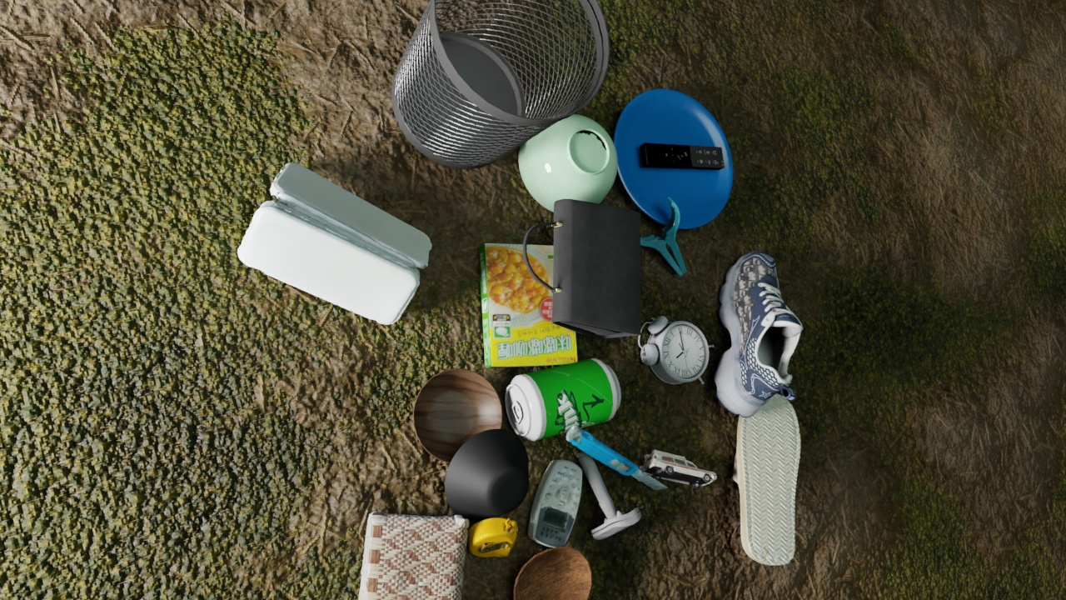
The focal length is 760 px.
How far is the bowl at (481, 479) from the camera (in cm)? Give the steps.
Opposite edges: (486, 430), (486, 517)
Actual size across the line of sight ~ 10.9 cm
Size in pixels = 517 - 430 = 87 px
Distance = focal length * actual size / size in pixels = 760 * 10.9 / 87 = 95.2 cm
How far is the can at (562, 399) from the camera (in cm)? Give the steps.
Opposite edges: (506, 412), (620, 387)
Actual size across the line of sight ~ 15.6 cm
Size in pixels = sqrt((620 - 506)**2 + (412 - 387)**2) = 117 px
Distance = focal length * actual size / size in pixels = 760 * 15.6 / 117 = 101.3 cm
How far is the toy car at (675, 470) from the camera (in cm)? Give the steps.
Opposite edges: (644, 460), (716, 479)
Actual size across the line of sight ~ 10.8 cm
Size in pixels = sqrt((716 - 644)**2 + (479 - 460)**2) = 74 px
Distance = focal length * actual size / size in pixels = 760 * 10.8 / 74 = 110.9 cm
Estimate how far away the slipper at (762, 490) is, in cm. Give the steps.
Opposite edges: (776, 394), (766, 564)
Actual size across the line of sight ~ 25.9 cm
Size in pixels = sqrt((776 - 766)**2 + (564 - 394)**2) = 170 px
Distance = focal length * actual size / size in pixels = 760 * 25.9 / 170 = 115.8 cm
